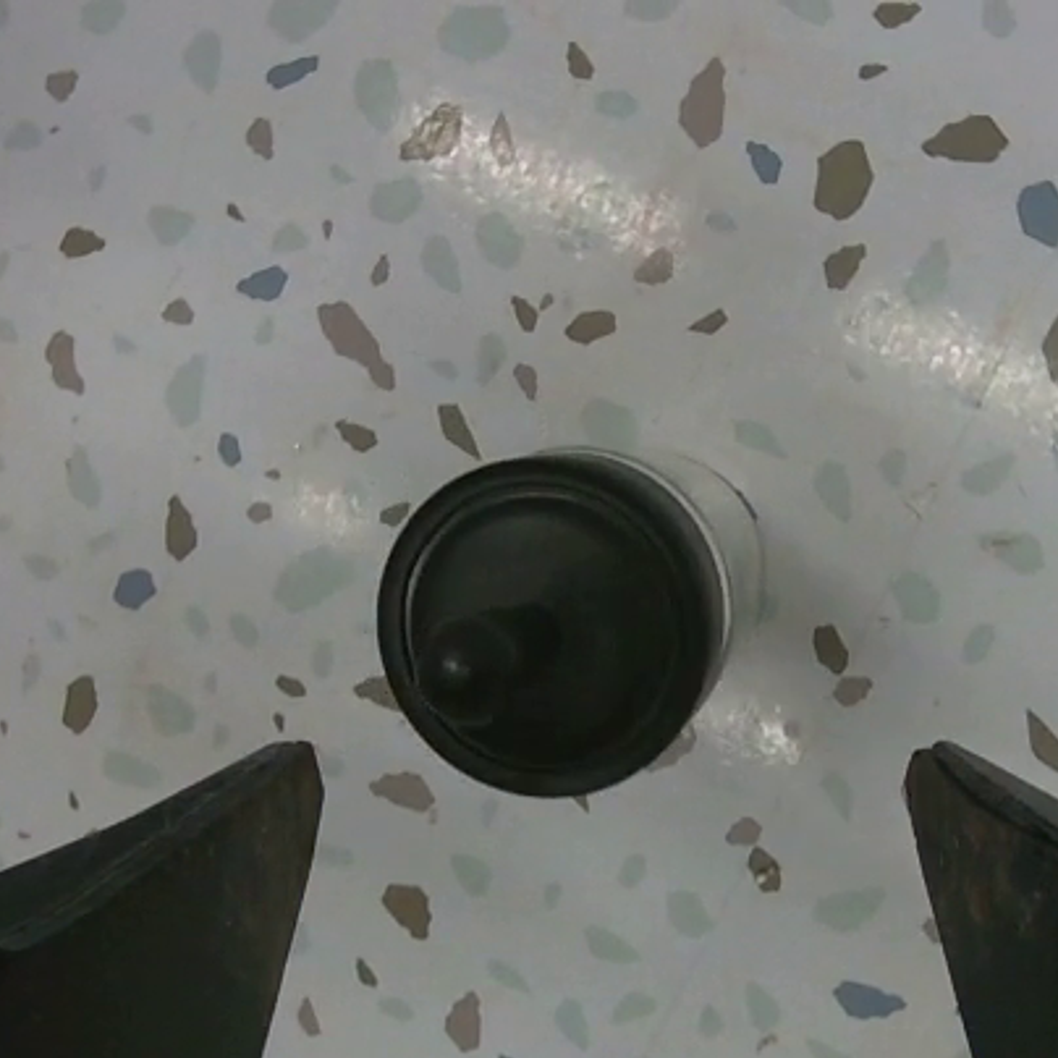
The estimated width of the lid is 2.4 inches.
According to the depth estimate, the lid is 6.7 inches from the camera.
